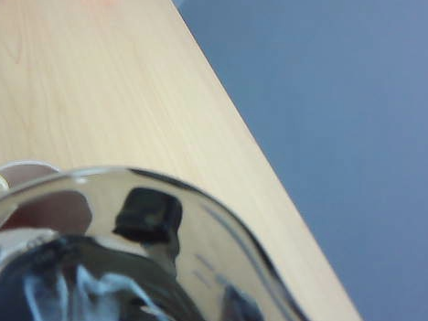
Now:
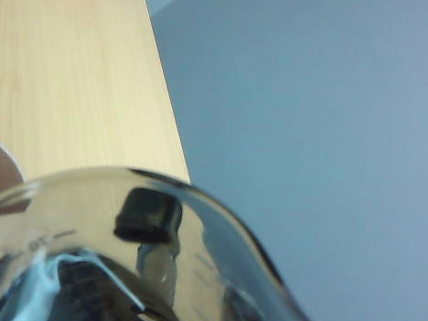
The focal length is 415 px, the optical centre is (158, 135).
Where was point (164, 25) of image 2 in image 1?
[196, 7]
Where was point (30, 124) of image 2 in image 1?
[84, 140]
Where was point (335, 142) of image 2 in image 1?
[412, 64]
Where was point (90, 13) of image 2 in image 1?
[113, 18]
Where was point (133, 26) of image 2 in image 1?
[158, 17]
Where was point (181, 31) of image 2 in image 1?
[215, 7]
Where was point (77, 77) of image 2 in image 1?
[116, 83]
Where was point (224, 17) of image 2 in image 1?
out of view
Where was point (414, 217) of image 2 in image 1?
out of view
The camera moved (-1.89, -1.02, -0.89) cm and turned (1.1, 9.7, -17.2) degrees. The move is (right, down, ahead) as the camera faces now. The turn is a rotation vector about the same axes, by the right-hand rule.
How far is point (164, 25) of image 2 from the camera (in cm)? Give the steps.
Same point in image 1: (196, 7)
Lens distortion: small
Corrected for the turn = (196, 7) rotated by (-1.1, -9.7, 17.2) degrees = (161, 23)
Parallax in x = 161 - 164 = -3 px, too small to triangulate
Depth by eye ≈ 261.6 cm
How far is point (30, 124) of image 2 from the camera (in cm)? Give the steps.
Same point in image 1: (84, 140)
Lens distortion: small
Corrected for the turn = (84, 140) rotated by (-1.1, -9.7, 17.2) degrees = (10, 114)
Parallax in x = 10 - 30 = -20 px
Pixels from centre = 10 - 158 = -148 px
Depth = (focal length × move right - pixels from centre × move ahead) / parallax = (415 × (-1.89) - (-148) × (-0.89)) / (-20) = (-784.35 - 131.72) / (-20) = -916.07 / (-20) = 45.8 cm
